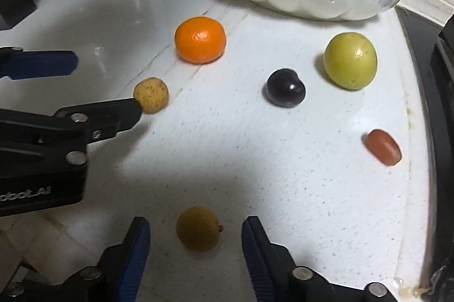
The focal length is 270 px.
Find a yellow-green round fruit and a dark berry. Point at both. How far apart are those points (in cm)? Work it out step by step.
Yellow-green round fruit: pixel (350, 58), depth ≈ 16.8 cm
Dark berry: pixel (286, 89), depth ≈ 17.3 cm
Offset in the image plane ≈ 6.2 cm
Depth offset = 17.3 - 16.8 = 0.5 cm
Distance = sqrt(offset in the image plane^2 + depth offset^2) = sqrt(6.2^2 + 0.5^2) = 6.2 cm
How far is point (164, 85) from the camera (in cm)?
18.7
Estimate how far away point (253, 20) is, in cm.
26.8
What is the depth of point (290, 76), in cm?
17.3
